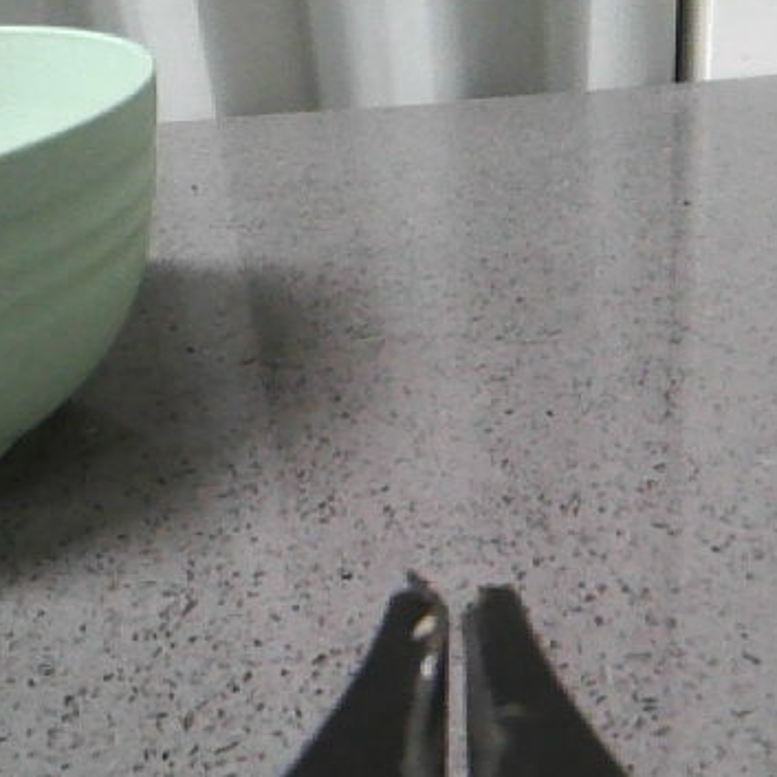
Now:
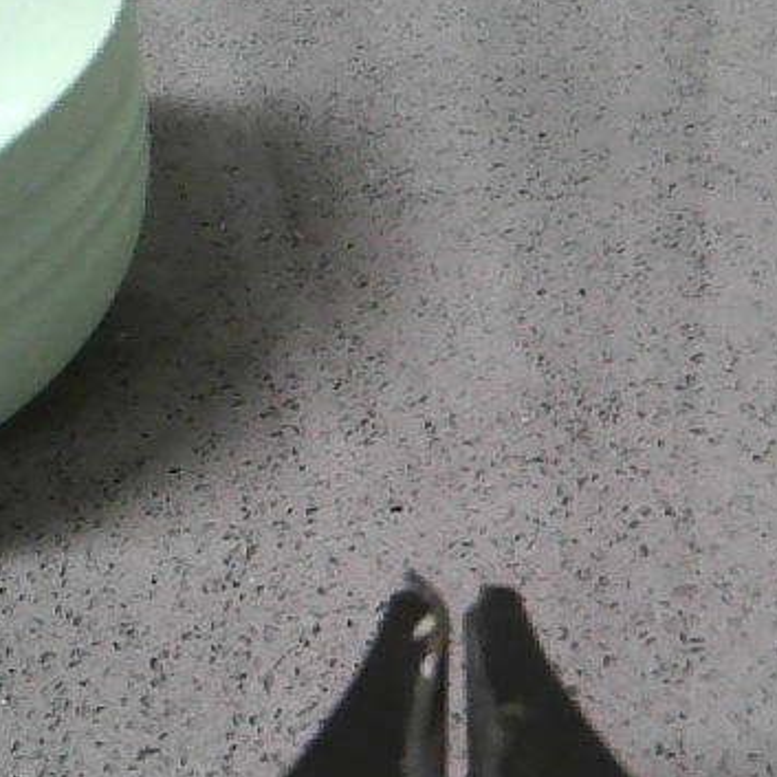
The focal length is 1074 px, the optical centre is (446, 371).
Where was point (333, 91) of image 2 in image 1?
[328, 261]
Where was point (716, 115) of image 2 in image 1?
[682, 292]
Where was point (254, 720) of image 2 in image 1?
[166, 756]
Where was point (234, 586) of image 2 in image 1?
[166, 636]
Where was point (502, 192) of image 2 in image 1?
[479, 338]
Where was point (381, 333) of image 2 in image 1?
[349, 436]
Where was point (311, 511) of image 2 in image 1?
[258, 575]
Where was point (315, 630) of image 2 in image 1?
[247, 677]
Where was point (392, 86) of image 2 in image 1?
[384, 261]
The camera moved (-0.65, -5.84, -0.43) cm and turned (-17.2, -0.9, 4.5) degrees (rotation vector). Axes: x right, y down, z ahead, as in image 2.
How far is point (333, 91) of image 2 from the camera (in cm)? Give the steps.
Same point in image 1: (328, 261)
Lens distortion: small
Without the rotation = (328, 261) rotated by (17.2, 0.9, -4.5) degrees = (314, -75)
Disparity in y = -75 - 91 = -166 px
Pixels from centre = -75 - 371 = -446 px
Depth = (focal length · move down - pixels from centre · move ahead) / disparity = (1074 · (-5.84) - (-446) · (-0.43)) / (-166) = (-6272.16 - 191.78) / (-166) = -6463.94 / (-166) = 38.9 cm
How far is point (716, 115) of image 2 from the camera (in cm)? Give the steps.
Same point in image 1: (682, 292)
Lens distortion: small
Without the rotation = (682, 292) rotated by (17.2, 0.9, -4.5) degrees = (697, -72)
Disparity in y = -72 - 115 = -187 px
Pixels from centre = -72 - 371 = -443 px
Depth = (focal length · move down - pixels from centre · move ahead) / disparity = (1074 · (-5.84) - (-443) · (-0.43)) / (-187) = (-6272.16 - 190.49) / (-187) = -6462.65 / (-187) = 34.6 cm
